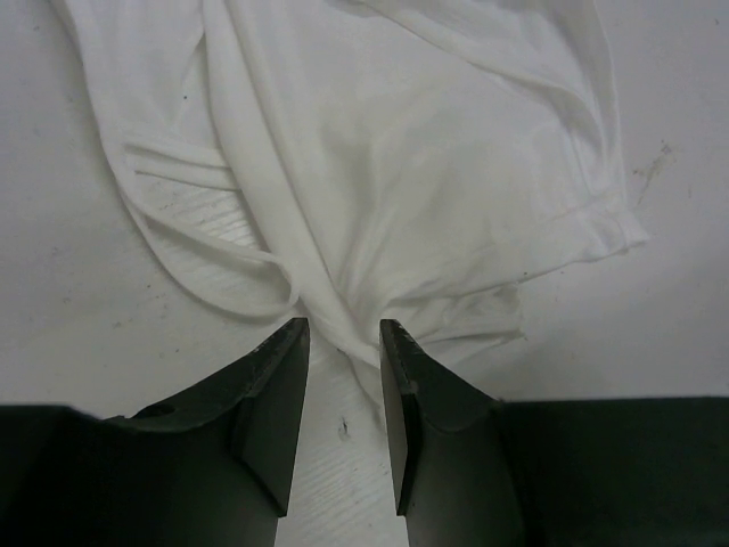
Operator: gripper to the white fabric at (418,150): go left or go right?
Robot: right
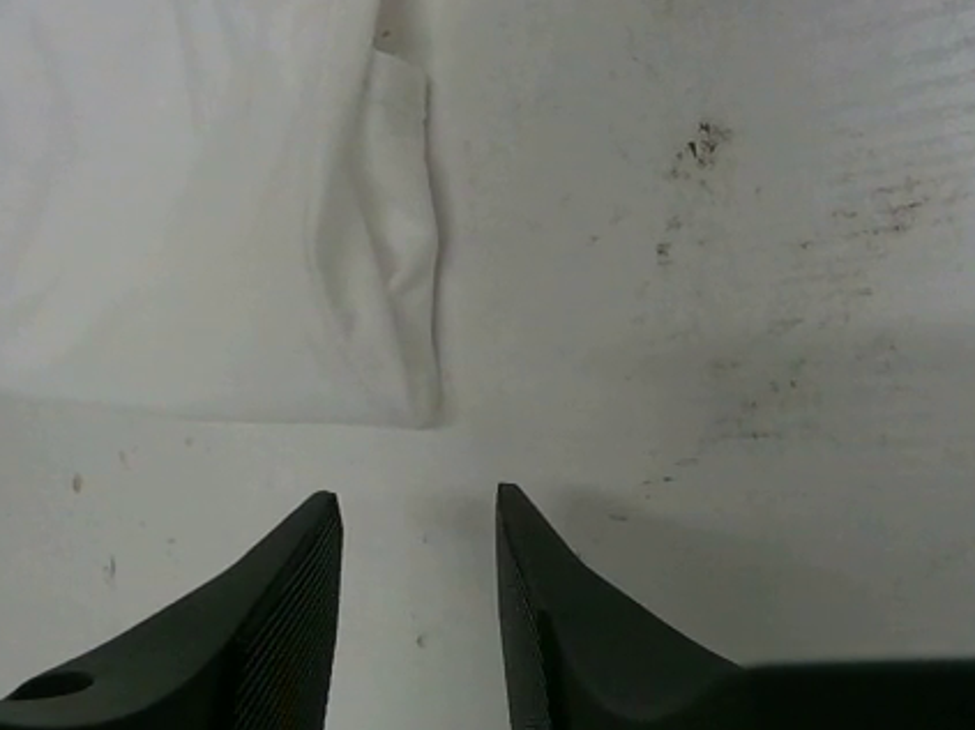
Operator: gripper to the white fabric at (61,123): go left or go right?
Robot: left
